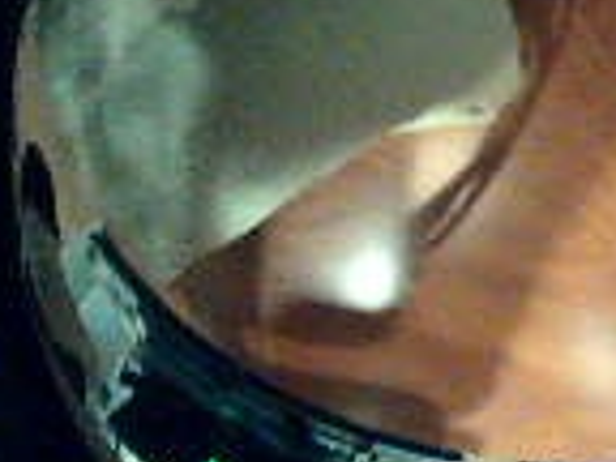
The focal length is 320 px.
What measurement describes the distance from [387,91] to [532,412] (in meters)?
0.31

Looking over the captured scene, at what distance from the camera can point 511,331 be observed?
0.22 m

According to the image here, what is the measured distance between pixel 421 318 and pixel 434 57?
0.597 feet

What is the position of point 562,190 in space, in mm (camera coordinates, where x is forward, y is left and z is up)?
(158, -147, 20)

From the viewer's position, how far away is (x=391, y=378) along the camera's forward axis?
280 mm

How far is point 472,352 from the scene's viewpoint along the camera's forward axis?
9.47 inches

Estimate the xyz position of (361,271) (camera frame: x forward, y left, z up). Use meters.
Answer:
(0.237, -0.034, -0.027)

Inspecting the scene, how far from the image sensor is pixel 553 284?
0.621 ft

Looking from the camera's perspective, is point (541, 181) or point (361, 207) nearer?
point (541, 181)

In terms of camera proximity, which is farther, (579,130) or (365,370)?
(365,370)

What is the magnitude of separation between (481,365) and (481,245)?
114mm

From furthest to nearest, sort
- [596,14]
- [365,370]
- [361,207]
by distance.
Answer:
[365,370] → [361,207] → [596,14]

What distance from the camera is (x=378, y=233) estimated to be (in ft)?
0.72

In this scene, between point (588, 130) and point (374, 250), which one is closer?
point (588, 130)

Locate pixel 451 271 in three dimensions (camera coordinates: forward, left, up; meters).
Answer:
(0.213, -0.089, -0.029)

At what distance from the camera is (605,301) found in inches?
7.10

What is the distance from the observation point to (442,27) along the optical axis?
4.58 inches

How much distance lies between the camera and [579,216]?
0.16m

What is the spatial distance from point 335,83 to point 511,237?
0.14 m

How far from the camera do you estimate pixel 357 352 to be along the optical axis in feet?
0.91

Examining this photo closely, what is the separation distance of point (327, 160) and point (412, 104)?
44 mm

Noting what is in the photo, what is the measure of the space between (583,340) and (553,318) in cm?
4.2

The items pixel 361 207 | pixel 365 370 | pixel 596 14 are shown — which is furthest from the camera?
pixel 365 370
